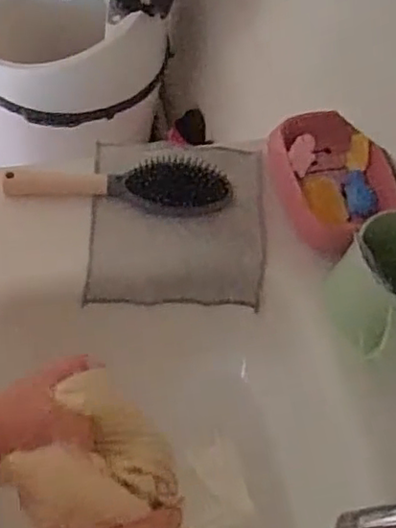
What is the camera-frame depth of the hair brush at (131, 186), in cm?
62.5
